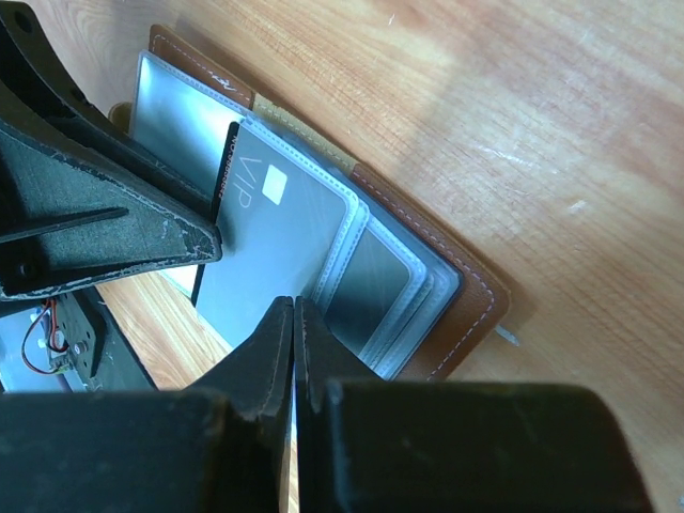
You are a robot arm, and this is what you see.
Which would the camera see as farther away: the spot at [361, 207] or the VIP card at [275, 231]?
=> the VIP card at [275, 231]
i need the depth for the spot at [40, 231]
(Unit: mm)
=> 148 mm
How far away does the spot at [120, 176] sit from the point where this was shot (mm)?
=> 146 mm
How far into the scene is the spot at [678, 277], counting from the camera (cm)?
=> 9.5 cm
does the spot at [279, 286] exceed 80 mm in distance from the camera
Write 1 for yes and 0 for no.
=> 1
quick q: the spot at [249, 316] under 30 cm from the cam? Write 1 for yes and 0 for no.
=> 1
